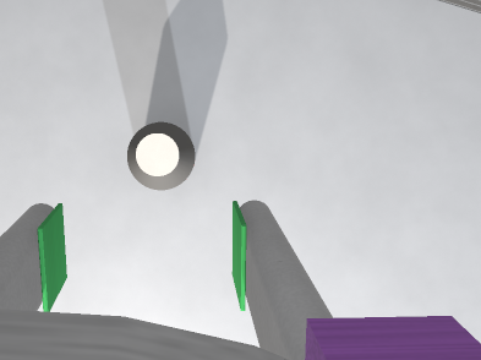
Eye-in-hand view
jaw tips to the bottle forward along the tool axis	19.5 cm.
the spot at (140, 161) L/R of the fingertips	Left.
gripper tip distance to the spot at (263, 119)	34.2 cm.
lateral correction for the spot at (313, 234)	Right.
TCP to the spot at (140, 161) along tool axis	19.5 cm.
